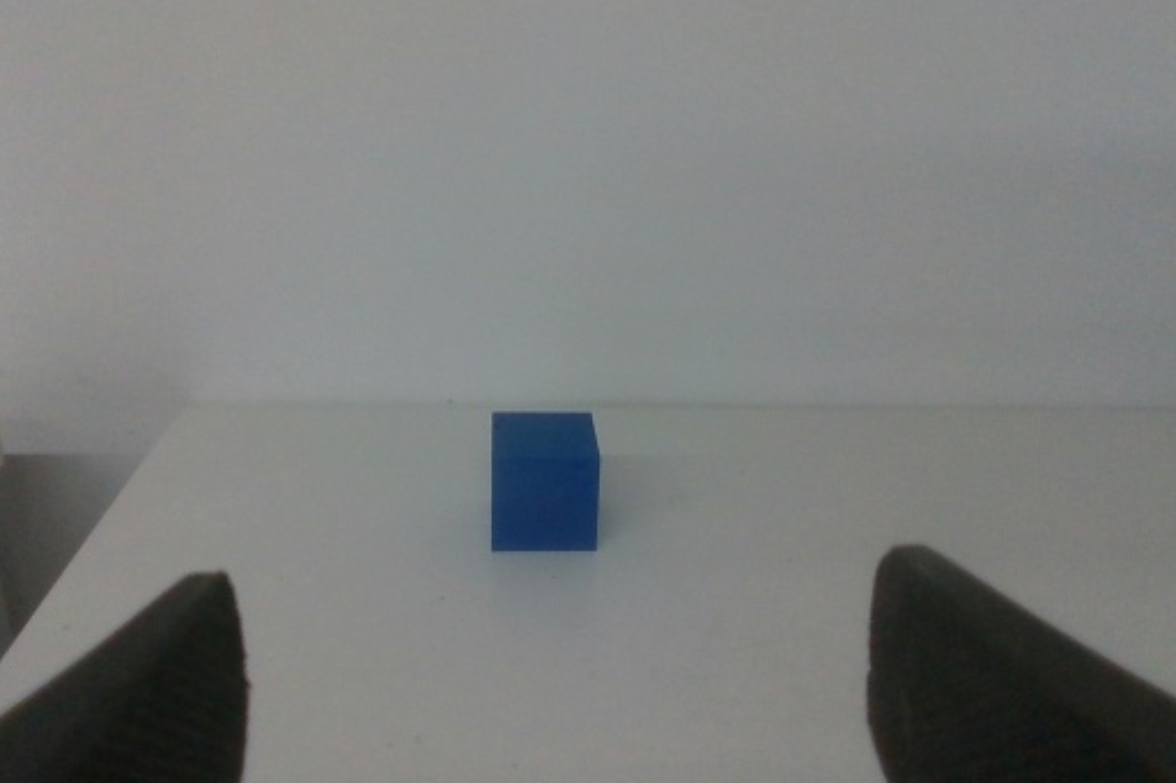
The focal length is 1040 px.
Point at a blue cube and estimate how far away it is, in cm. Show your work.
Pixel: (545, 446)
Endpoints: (545, 414), (545, 549)
Size in pixels = 549 - 414 = 135 px
Actual size ≈ 6.8 cm
Depth = focal length * actual size / size in pixels = 1040 * 6.8 / 135 = 52.4 cm
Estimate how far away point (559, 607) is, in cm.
45.8
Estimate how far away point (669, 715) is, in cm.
39.4
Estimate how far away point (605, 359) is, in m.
0.64
